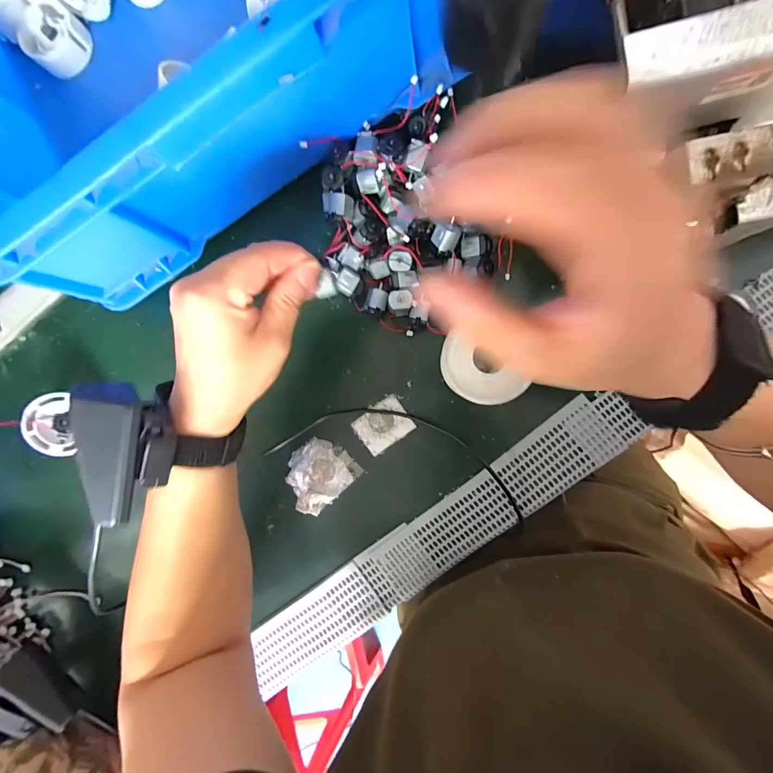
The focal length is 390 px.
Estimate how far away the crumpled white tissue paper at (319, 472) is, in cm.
34.3
